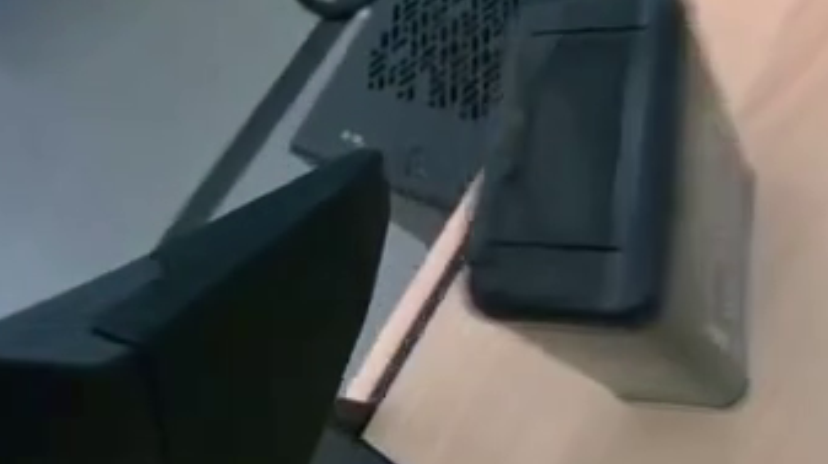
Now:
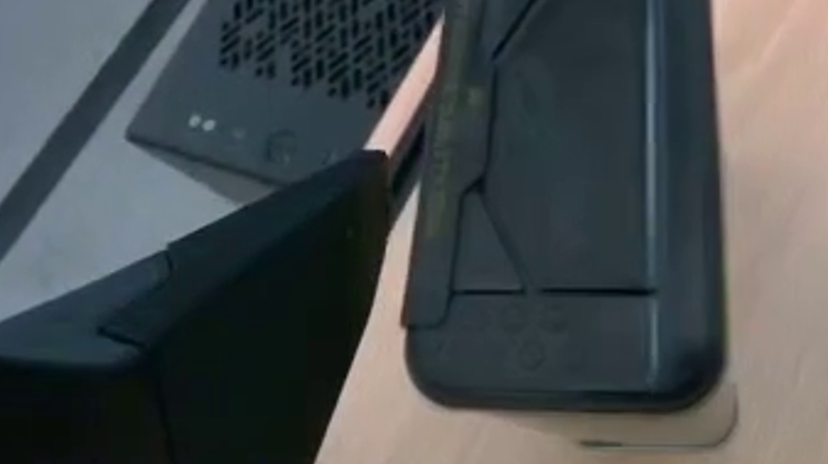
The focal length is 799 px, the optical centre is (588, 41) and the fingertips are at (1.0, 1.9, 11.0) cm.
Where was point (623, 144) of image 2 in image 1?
[610, 150]
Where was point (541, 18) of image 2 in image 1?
[564, 64]
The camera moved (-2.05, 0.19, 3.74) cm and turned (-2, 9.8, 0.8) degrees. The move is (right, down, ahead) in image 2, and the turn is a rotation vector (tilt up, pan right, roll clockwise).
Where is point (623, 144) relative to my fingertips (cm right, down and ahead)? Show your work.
Match in image 1: (610, 150)
Lens distortion: small
Without the rotation = (610, 150) rotated by (2, -9.8, -0.8) degrees = (474, 123)
Shift in x = 474 - 623 = -149 px
Pixels from centre = 474 - 588 = -114 px
Depth = (focal length * move right - pixels from centre * move ahead) / shift = (799 * (-2.05) - (-114) * 3.74) / (-149) = (-1637.95 - (-426.36)) / (-149) = -1211.59 / (-149) = 8.1 cm
Right of the camera = (x - centre x) * depth / focal length = (623 - 588) * 8.1 / 799 = 0.4 cm
Down from the camera = (y - centre y) * depth / focal length = (144 - 41) * 8.1 / 799 = 1.0 cm
From the fingertips = (right, down, depth) - fingertips = (0.4, 1.0, 8.1) - (1.0, 1.9, 11.0) = (-0.6, -0.9, -2.9) cm
Between the fingers? maybe
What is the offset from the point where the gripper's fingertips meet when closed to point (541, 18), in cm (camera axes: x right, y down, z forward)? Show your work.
Match in image 1: (564, 64)
Lens distortion: small
Without the rotation = (564, 64) rotated by (2, -9.8, -0.8) degrees = (425, 38)
Shift in x = 425 - 541 = -116 px
Pixels from centre = 425 - 588 = -163 px
Depth = (focal length * move right - pixels from centre * move ahead) / shift = (799 * (-2.05) - (-163) * 3.74) / (-116) = (-1637.95 - (-609.62)) / (-116) = -1028.33 / (-116) = 8.9 cm
Right of the camera = (x - centre x) * depth / focal length = (541 - 588) * 8.9 / 799 = -0.5 cm
Down from the camera = (y - centre y) * depth / focal length = (18 - 41) * 8.9 / 799 = -0.3 cm
From the fingertips = (right, down, depth) - fingertips = (-0.5, -0.3, 8.9) - (1.0, 1.9, 11.0) = (-1.5, -2.2, -2.1) cm
Between the fingers? no
